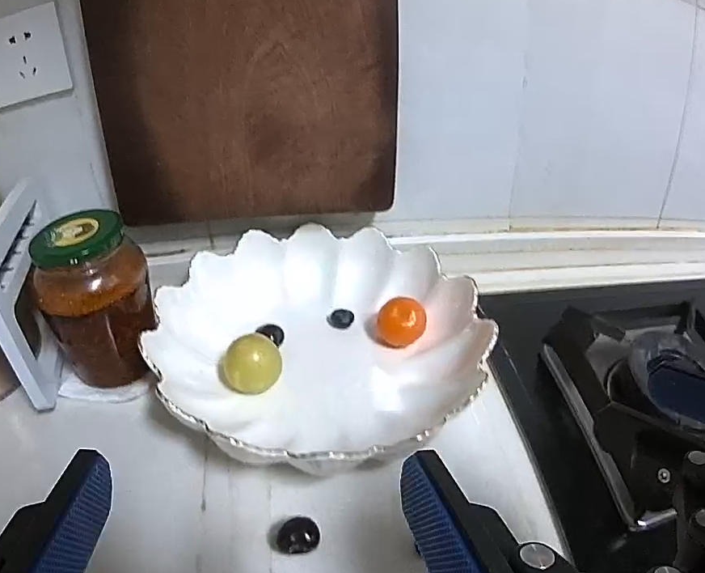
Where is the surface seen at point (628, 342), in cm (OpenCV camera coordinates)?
(26.2, 4.6, 41.3)

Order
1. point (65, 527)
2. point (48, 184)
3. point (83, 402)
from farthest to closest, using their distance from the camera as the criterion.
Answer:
point (48, 184)
point (83, 402)
point (65, 527)

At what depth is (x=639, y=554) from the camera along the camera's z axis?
11.16 inches

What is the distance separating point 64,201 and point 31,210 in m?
0.043

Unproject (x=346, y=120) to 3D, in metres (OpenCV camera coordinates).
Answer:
(-0.001, -0.147, 0.426)

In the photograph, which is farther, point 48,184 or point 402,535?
point 48,184

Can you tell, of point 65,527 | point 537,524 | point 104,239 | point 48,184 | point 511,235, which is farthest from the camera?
point 511,235

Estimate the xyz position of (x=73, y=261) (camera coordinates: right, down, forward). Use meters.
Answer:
(-0.202, -0.021, 0.324)

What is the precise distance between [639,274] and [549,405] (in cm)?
30.2

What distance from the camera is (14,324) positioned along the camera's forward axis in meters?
0.314

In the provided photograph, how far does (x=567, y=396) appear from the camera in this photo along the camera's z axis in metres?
0.402

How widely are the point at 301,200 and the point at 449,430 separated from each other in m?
0.246

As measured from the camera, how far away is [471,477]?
34.9 cm

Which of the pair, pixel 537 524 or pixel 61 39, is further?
pixel 61 39

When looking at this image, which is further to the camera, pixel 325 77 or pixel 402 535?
pixel 325 77

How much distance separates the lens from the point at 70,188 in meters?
0.439

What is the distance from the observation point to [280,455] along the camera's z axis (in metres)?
0.291

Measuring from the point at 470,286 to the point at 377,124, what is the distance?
16.4 cm

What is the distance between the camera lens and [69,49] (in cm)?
35.9

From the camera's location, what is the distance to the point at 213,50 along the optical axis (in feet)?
1.218

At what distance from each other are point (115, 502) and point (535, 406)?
13.78 inches

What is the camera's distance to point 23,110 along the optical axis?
0.380 m

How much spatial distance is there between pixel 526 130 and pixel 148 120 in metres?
0.377
